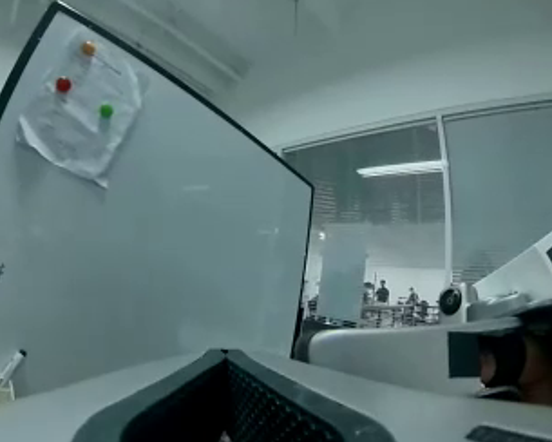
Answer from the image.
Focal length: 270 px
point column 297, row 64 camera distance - 8.2 ft.
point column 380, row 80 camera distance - 6.5 ft.
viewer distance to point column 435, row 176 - 5.4 ft.
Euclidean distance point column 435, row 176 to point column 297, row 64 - 5.5 ft.
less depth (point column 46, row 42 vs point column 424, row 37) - Point column 46, row 42.
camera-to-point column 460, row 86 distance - 5.4 ft.
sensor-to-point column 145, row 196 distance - 1.9 ft.
